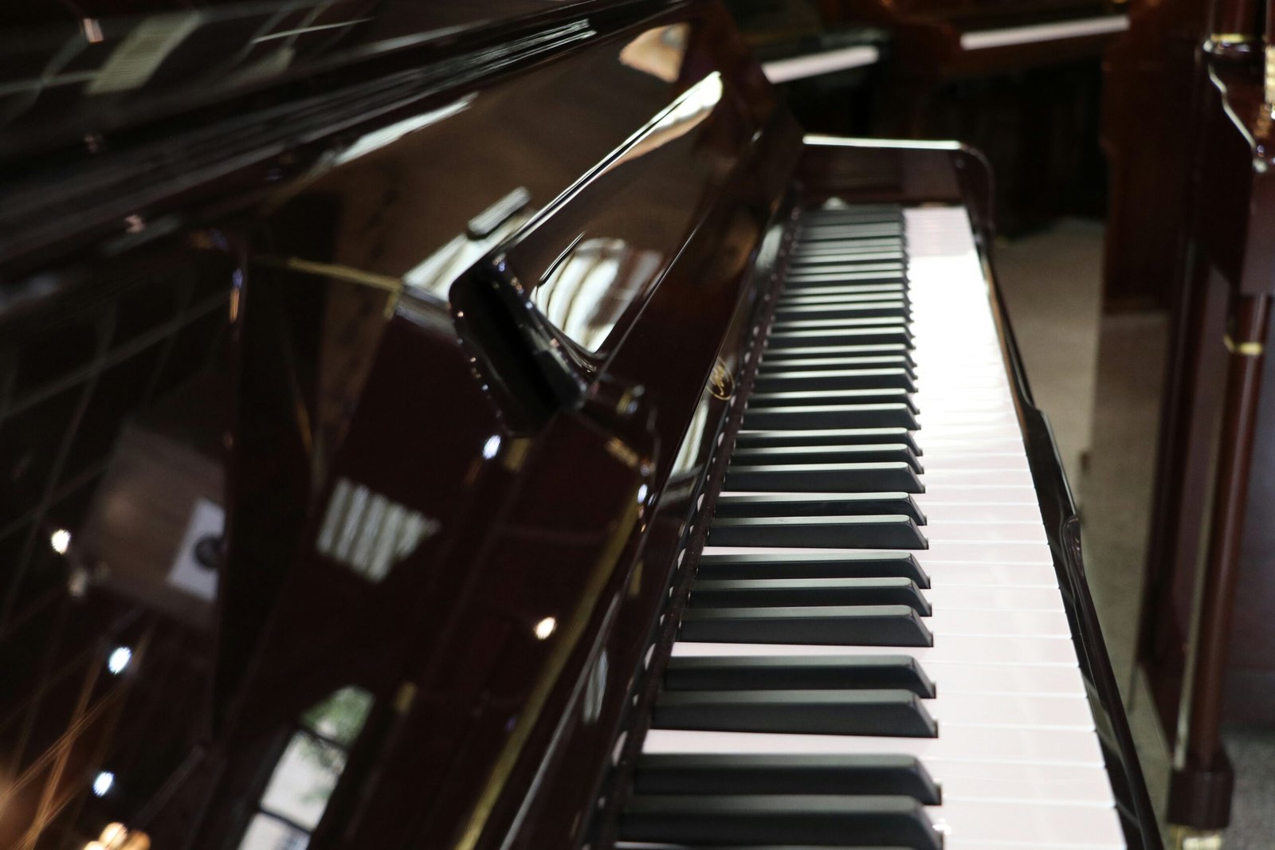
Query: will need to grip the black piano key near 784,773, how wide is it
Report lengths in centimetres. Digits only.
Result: 1.1
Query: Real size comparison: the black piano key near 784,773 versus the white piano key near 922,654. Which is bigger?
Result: white piano key
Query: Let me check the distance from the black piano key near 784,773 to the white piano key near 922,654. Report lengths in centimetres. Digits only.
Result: 8.8
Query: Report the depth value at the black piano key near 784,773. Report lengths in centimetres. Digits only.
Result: 53.1
